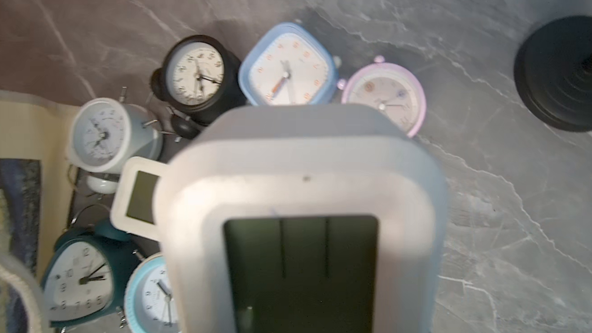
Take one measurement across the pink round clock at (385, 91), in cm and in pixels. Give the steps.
Physical size ≈ 8.0 cm
Opposite edges: (353, 75), (425, 111)
Size in pixels = sqrt((425 - 353)^2 + (111 - 75)^2) = 80 px
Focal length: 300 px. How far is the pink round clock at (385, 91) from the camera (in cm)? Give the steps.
Depth = focal length * physical size / size in pixels = 300 * 8.0 / 80 = 30.0 cm
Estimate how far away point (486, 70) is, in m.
0.332
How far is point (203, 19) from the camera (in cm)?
38.5
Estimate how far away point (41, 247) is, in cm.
31.0
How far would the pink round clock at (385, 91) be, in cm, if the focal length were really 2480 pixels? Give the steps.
Depth = focal length * physical size / size in pixels = 2480 * 8.0 / 80 = 248.0 cm
